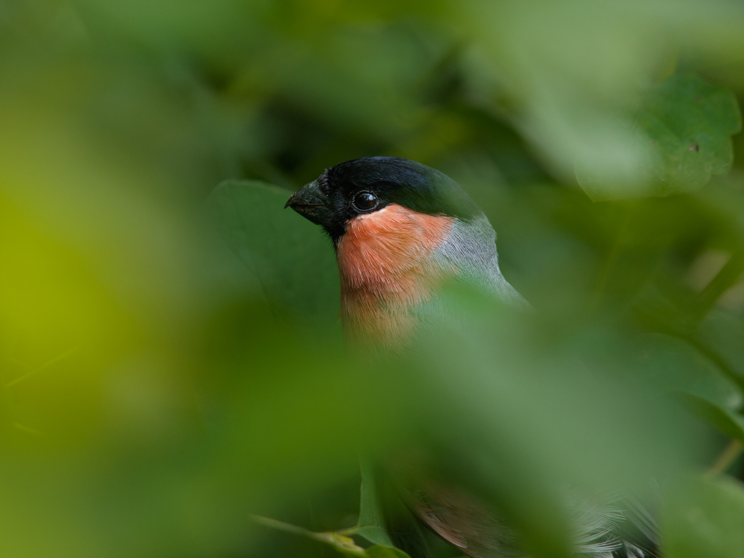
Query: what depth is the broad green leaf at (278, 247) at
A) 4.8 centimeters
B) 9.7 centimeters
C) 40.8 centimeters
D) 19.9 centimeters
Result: D
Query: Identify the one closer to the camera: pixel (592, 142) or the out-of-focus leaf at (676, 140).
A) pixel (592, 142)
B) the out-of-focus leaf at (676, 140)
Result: A
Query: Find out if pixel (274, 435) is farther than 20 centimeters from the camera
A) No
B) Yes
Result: A
